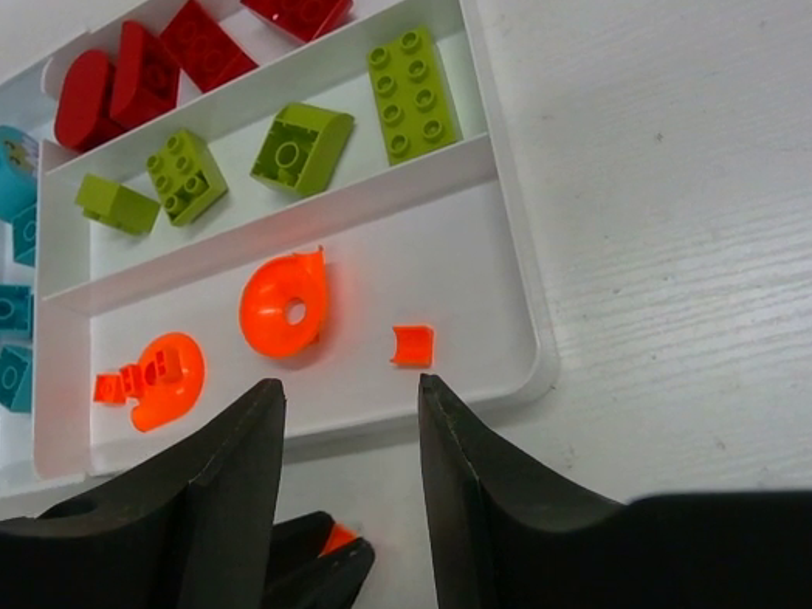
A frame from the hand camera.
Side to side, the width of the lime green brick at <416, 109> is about 32 mm.
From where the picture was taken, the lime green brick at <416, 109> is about 270 mm away.
